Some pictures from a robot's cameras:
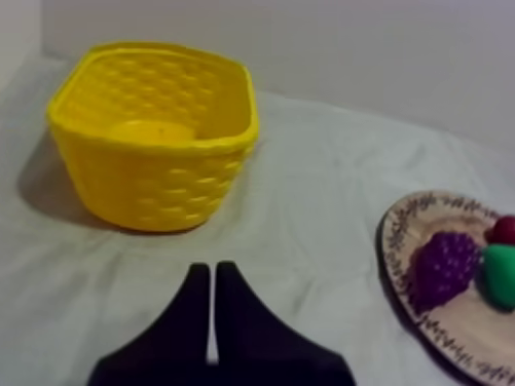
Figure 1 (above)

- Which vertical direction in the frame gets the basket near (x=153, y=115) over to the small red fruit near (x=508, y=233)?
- down
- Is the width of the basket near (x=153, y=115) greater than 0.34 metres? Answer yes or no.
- no
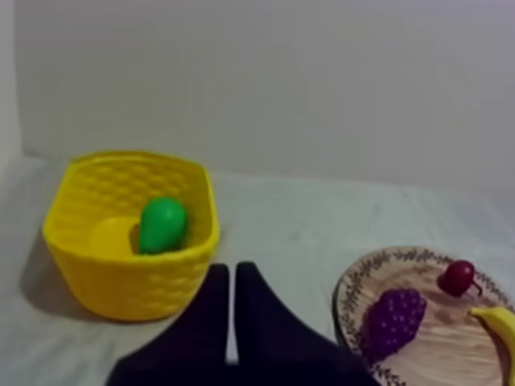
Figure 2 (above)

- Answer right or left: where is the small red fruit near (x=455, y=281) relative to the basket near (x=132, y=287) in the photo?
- right
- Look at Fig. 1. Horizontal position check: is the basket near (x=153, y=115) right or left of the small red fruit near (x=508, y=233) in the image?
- left
